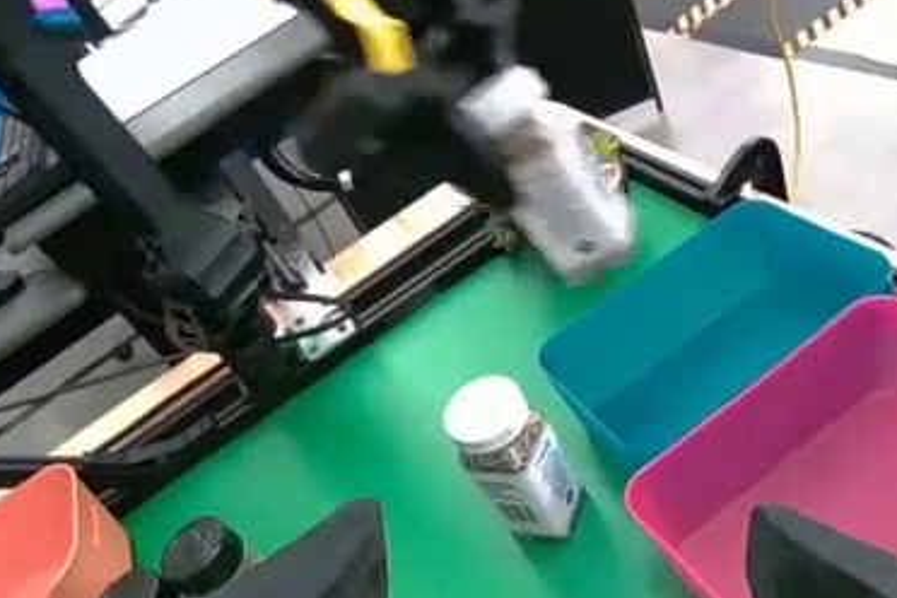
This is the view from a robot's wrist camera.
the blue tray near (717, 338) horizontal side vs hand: Right
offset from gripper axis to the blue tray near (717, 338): Right by 13.6 centimetres / down by 9.2 centimetres
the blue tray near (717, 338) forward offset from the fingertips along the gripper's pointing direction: 41.9 centimetres
